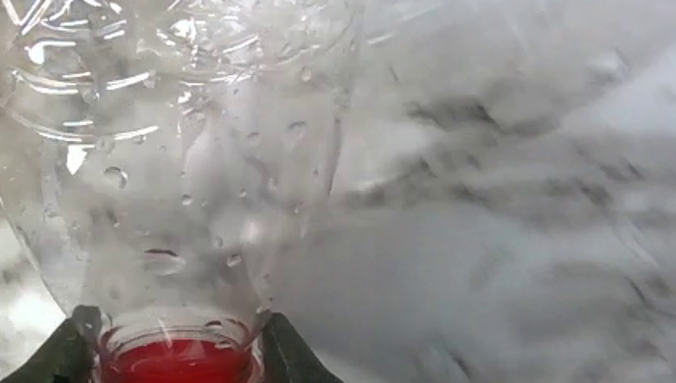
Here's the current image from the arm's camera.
<question>Compare the depth of the spot at (x=631, y=303) and the spot at (x=79, y=64); which is closer to the camera?
A) the spot at (x=79, y=64)
B) the spot at (x=631, y=303)</question>
<answer>A</answer>
<question>Report the point-to-point distance between the spot at (x=655, y=343) and the spot at (x=69, y=141).
A) 102 mm
B) 59 mm
C) 34 mm</question>
<answer>A</answer>
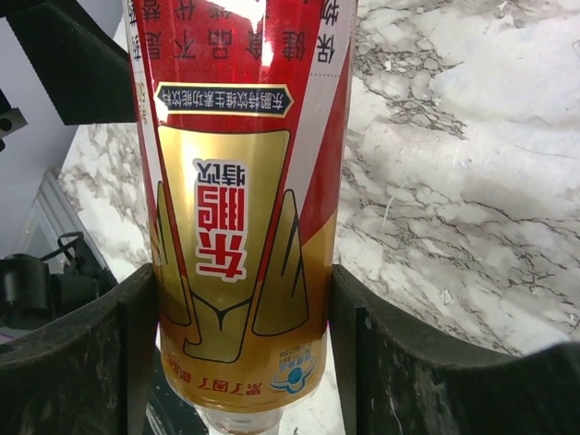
<question>Compare the depth of the spot at (x=160, y=371) and the spot at (x=455, y=330); which is closer to the camera?
A) the spot at (x=160, y=371)
B) the spot at (x=455, y=330)</question>
<answer>B</answer>
<question>Report the point-to-point distance between the spot at (x=373, y=81) and the spot at (x=101, y=263).
A) 457 mm
B) 300 mm
C) 197 mm</question>
<answer>A</answer>
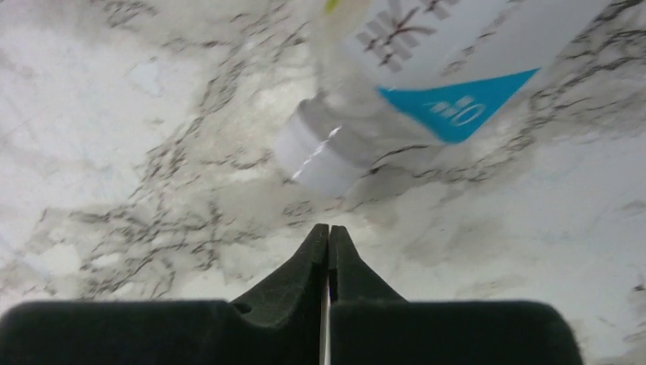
<question>Compare the depth of the spot at (x=566, y=310) and the spot at (x=630, y=12); which is closer to the camera?
A) the spot at (x=566, y=310)
B) the spot at (x=630, y=12)</question>
<answer>B</answer>
<question>Report the point-to-point distance between the spot at (x=183, y=207) and the spot at (x=566, y=310).
A) 179 mm
B) 341 mm
C) 94 mm
D) 650 mm</question>
<answer>A</answer>
